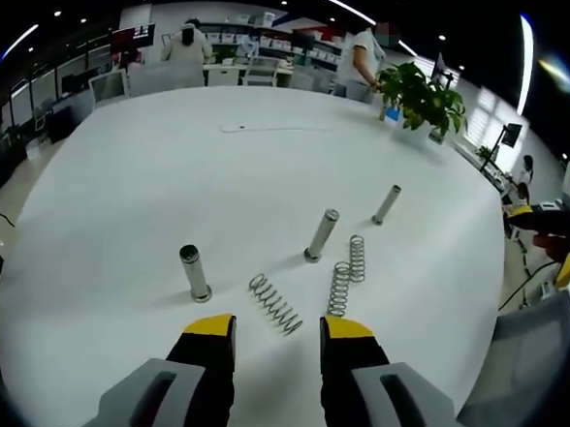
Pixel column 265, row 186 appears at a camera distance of 26cm.
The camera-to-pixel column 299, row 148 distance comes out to 37cm.
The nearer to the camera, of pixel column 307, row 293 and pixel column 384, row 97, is pixel column 307, row 293.
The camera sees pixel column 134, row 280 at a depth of 13cm.
